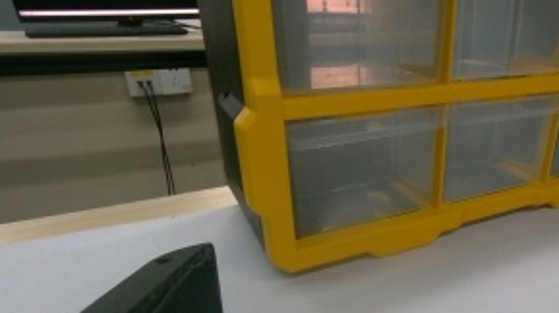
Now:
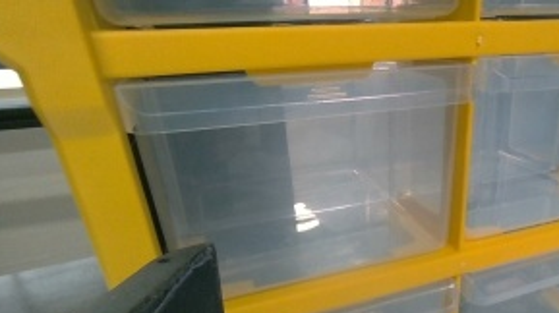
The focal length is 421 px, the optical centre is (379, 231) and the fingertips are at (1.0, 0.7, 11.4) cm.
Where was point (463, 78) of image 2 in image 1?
out of view
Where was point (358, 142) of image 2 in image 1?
out of view
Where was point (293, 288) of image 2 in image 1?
[339, 93]
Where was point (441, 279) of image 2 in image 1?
[435, 103]
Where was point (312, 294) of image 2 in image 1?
[352, 98]
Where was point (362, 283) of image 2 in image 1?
[384, 95]
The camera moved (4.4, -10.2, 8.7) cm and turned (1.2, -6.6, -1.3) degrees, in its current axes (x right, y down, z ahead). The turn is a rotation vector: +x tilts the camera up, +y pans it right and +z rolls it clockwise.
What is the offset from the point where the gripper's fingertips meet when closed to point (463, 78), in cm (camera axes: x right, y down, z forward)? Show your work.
In image 1: out of view, so can't triangulate
Depth ~ 15.3 cm
Right of the camera = (x - centre x) * depth / focal length = (463 - 379) * 15.3 / 421 = 3.1 cm
Down from the camera = (y - centre y) * depth / focal length = (78 - 231) * 15.3 / 421 = -5.6 cm
From the fingertips = (right, down, depth) - fingertips = (3.1, -5.6, 15.3) - (1.0, 0.7, 11.4) = (2.1, -6.3, 3.9) cm
Between the fingers? no
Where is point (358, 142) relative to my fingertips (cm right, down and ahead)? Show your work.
In image 1: out of view, so can't triangulate
Depth ~ 15.7 cm
Right of the camera = (x - centre x) * depth / focal length = (358 - 379) * 15.7 / 421 = -0.8 cm
Down from the camera = (y - centre y) * depth / focal length = (142 - 231) * 15.7 / 421 = -3.3 cm
From the fingertips = (right, down, depth) - fingertips = (-0.8, -3.3, 15.7) - (1.0, 0.7, 11.4) = (-1.8, -4.0, 4.3) cm
Between the fingers? no
